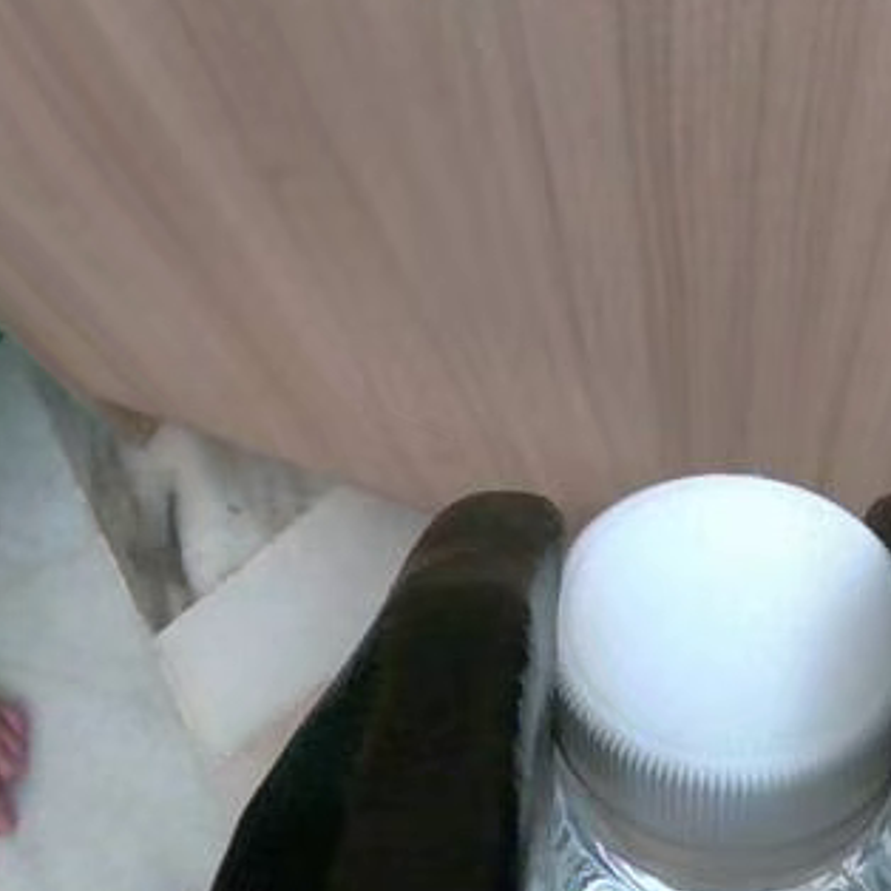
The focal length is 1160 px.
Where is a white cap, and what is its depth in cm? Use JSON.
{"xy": [736, 620], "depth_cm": 8.3}
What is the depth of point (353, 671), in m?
0.07
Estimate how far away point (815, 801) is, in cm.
7.8
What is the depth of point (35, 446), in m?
0.92
